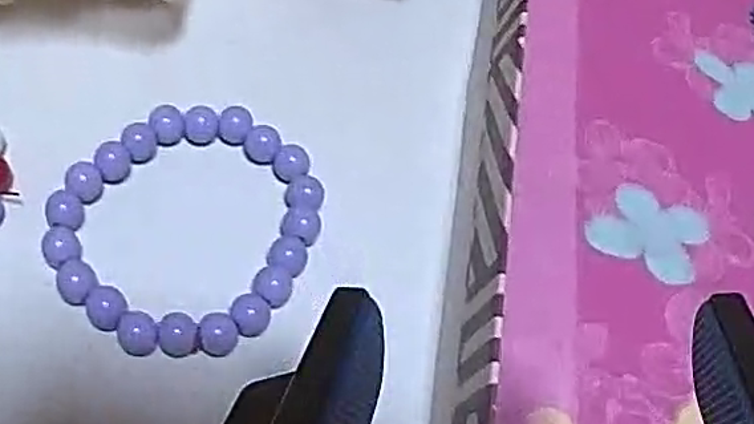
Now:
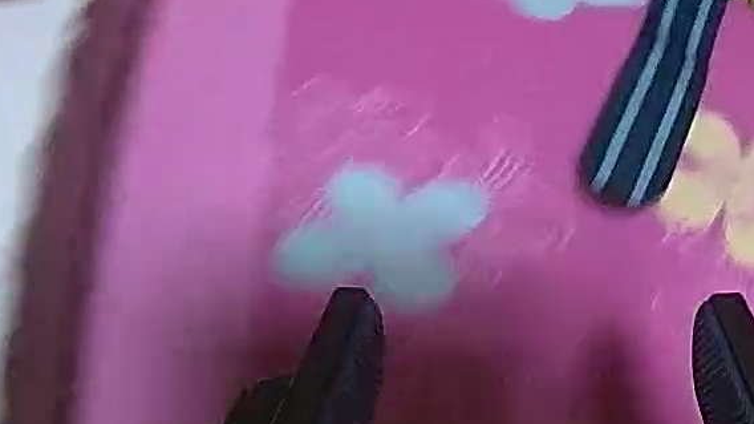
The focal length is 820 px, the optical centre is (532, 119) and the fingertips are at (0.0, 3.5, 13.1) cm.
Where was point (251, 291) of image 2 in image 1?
[577, 250]
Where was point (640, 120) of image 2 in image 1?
out of view
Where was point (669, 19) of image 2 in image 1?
out of view
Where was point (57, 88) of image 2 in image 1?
[486, 83]
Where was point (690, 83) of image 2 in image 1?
out of view
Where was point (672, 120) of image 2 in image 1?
out of view
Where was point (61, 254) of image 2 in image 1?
[491, 200]
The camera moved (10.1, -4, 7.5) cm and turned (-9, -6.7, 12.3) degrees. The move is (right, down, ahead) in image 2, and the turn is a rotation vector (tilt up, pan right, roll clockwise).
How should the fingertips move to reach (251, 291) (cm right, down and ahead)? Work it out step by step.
In image 1: (577, 250)
Lens distortion: noticeable, but triangulation still works here
With the camera's turn undone = (577, 250) rotated by (9, 6.7, -12.3) degrees = (686, 99)
Parallax in x = 686 - 251 = 435 px
Pixels from centre = 686 - 532 = 154 px
Depth = (focal length * move right - pixels from centre * move ahead) / parallax = (820 * 10.1 - 154 * 7.5) / 435 = (8282 - 1155) / 435 = 7127 / 435 = 16.4 cm
Right of the camera: about -6.0 cm
Down from the camera: about 3.6 cm
From the fingertips = (right, down, depth) - fingertips = (-6.0, 3.6, 16.4) - (0.0, 3.5, 13.1) = (-6.0, 0.1, 3.3) cm
Would the fingertips close on that exact spot? no
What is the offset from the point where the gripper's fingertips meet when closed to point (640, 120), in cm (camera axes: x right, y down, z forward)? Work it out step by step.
In image 1: out of view, so can't triangulate
Estimated depth: about 18.8 cm
Right of the camera = (x - centre x) * depth / focal length = (640 - 532) * 18.8 / 820 = 2.5 cm
Down from the camera = (y - centre y) * depth / focal length = (120 - 119) * 18.8 / 820 = 0.0 cm
From the fingertips = (right, down, depth) - fingertips = (2.5, 0.0, 18.8) - (0.0, 3.5, 13.1) = (2.5, -3.5, 5.7) cm
Would the fingertips close on that exact spot? no
